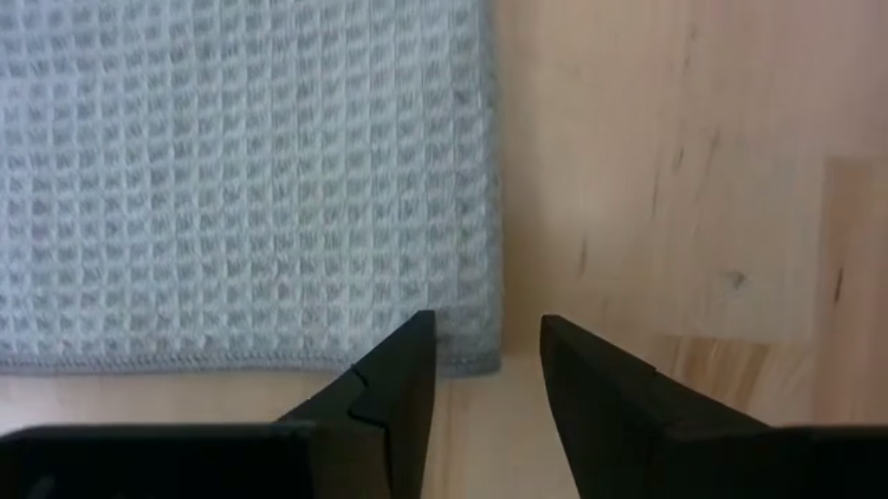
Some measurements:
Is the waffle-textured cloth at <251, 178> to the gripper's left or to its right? left
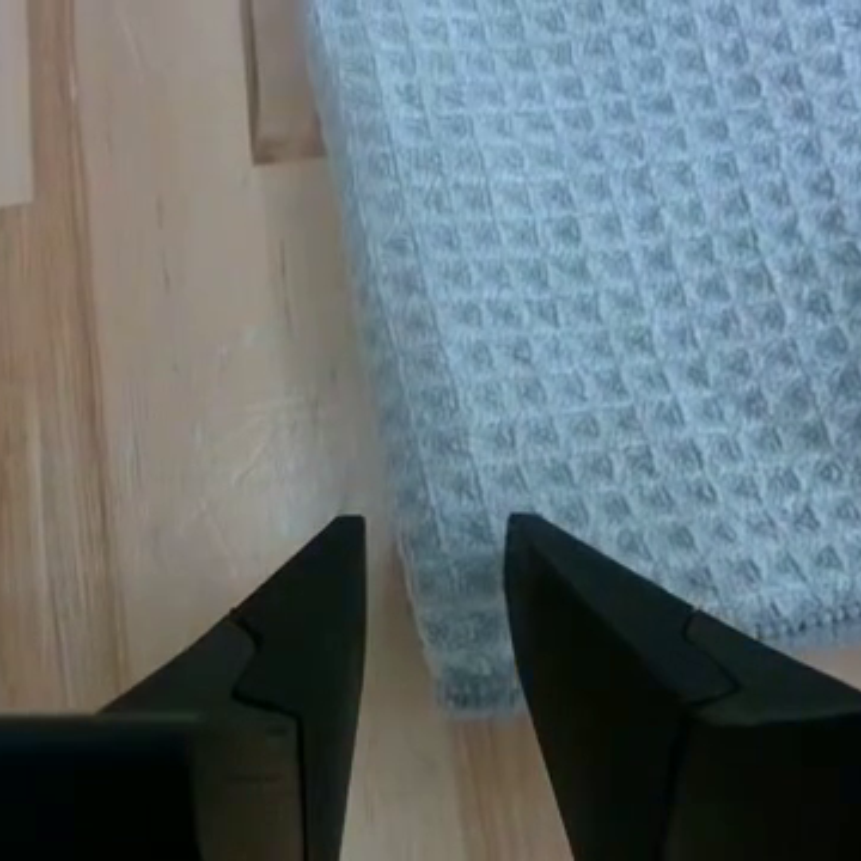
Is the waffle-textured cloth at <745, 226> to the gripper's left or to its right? right
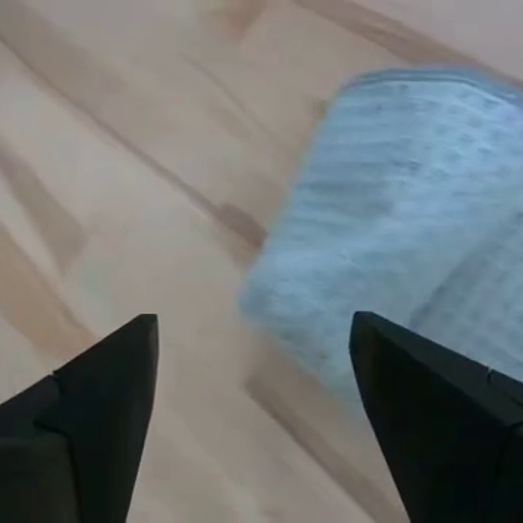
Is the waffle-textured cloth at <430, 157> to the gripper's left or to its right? right
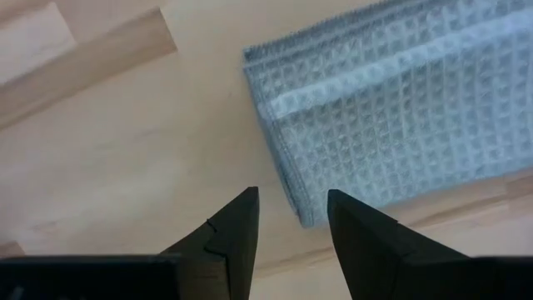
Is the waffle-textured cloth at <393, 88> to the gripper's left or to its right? right
